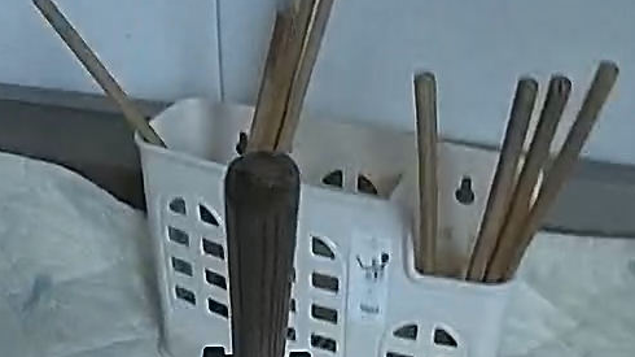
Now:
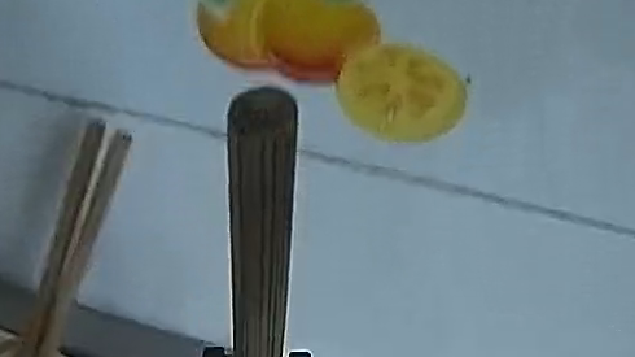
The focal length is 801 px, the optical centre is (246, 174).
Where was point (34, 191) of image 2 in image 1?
[266, 22]
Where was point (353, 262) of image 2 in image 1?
[510, 40]
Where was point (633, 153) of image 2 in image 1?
out of view
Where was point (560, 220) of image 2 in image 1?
out of view
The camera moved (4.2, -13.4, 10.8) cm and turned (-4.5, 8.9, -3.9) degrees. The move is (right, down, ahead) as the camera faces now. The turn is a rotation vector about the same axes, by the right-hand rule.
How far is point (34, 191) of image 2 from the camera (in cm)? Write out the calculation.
Same point in image 1: (266, 22)
Lens distortion: small
Without the rotation = (266, 22) rotated by (4.5, -8.9, 3.9) degrees = (153, -48)
Disparity in y = -48 − 191 = -239 px
Pixels from centre = -48 − 174 = -222 px
Depth = (focal length × move down − pixels from centre × move ahead) / disparity = (801 × (-13.4) − (-222) × 10.8) / (-239) = (-10733.4 − (-2397.6)) / (-239) = -8335.8 / (-239) = 34.9 cm
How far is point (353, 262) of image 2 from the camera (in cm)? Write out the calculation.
Same point in image 1: (510, 40)
Lens distortion: too large to triangulate
Depth ≈ 31.9 cm
